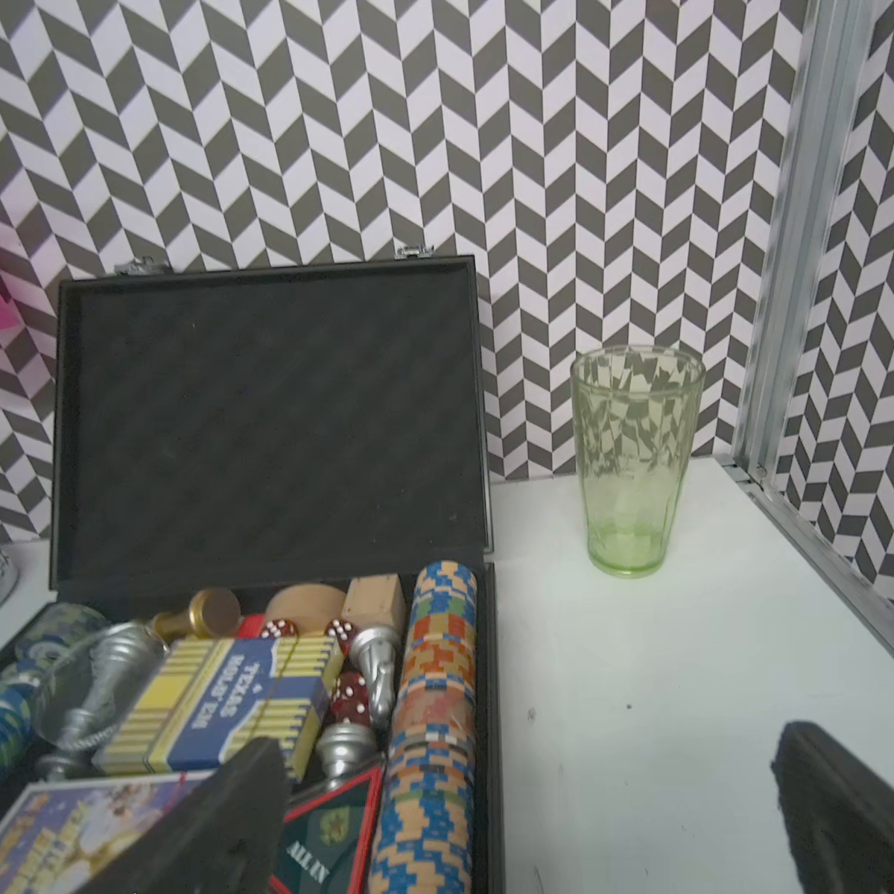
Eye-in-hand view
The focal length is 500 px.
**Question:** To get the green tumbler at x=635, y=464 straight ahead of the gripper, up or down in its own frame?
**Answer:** Down.

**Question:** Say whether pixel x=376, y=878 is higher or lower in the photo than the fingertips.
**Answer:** Lower.

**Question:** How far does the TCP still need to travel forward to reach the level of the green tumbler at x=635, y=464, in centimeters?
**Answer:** 21.9 cm.

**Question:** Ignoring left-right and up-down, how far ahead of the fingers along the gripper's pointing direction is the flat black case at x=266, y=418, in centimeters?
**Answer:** 26.3 cm.

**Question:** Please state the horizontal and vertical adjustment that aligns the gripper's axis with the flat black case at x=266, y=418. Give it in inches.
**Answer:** Left: 6.1 in and down: 1.7 in.

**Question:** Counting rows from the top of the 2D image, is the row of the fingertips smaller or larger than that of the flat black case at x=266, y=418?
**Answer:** Larger.

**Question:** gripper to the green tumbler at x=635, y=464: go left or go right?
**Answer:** Right.

